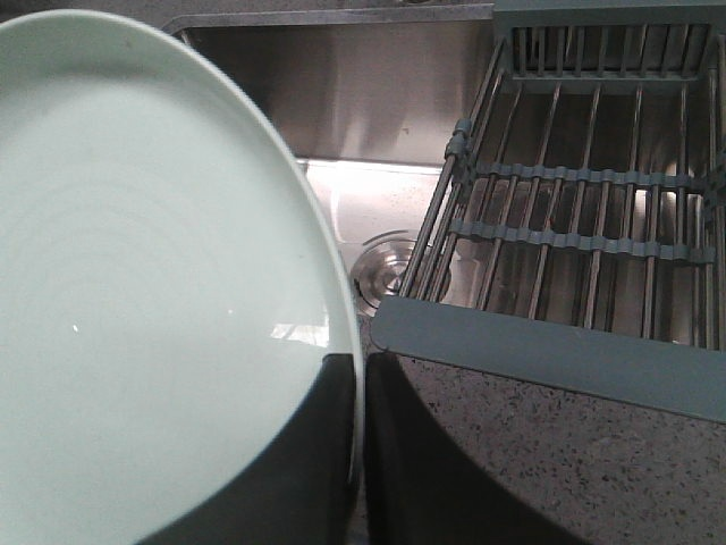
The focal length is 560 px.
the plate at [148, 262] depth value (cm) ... 16.1
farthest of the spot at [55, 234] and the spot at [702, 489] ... spot at [702, 489]
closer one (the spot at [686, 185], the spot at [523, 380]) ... spot at [523, 380]
